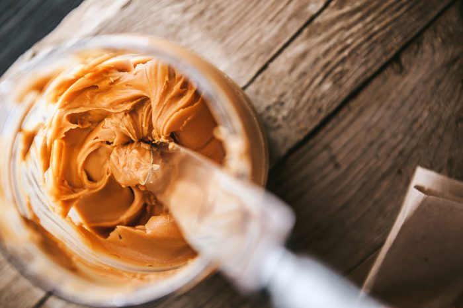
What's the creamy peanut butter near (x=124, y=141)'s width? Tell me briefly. To fit around the creamy peanut butter near (x=124, y=141), the fingers should spread 3.0 in.
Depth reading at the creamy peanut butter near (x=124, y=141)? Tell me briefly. The camera is separated from the creamy peanut butter near (x=124, y=141) by 10.4 in.
